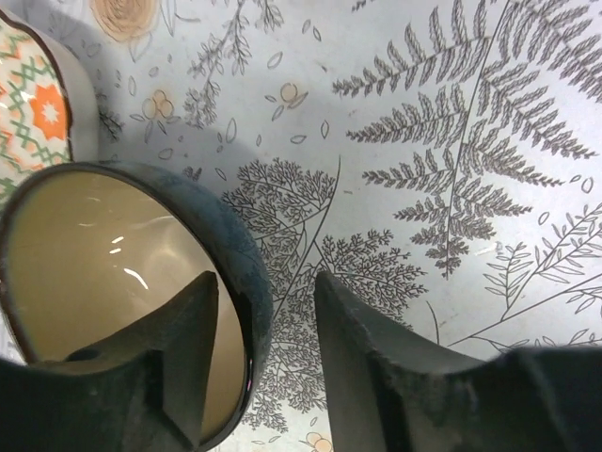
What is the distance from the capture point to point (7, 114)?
0.614 ft

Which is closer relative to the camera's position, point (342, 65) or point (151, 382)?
point (151, 382)

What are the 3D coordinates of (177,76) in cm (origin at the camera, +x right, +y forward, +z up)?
(-5.8, 18.5, 6.9)

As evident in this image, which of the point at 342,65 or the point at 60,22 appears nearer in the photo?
the point at 342,65

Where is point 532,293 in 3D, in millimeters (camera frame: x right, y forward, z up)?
(90, 164, -26)

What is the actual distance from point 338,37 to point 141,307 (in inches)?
6.24

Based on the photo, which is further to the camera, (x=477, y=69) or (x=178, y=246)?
(x=178, y=246)

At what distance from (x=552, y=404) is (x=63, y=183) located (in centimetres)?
16.1

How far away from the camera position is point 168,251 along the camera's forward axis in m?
0.204

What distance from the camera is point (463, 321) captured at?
176mm

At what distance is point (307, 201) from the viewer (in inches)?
7.21

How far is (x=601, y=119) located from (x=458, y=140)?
4.3 cm

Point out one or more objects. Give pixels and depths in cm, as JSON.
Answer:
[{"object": "dark teal bowl", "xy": [101, 254], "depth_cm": 18.8}]

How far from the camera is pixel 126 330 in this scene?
0.090 m

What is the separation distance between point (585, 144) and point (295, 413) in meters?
0.179

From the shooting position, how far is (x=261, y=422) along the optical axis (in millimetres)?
229

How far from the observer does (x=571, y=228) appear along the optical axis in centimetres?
15.4

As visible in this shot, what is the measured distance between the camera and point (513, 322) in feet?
0.556
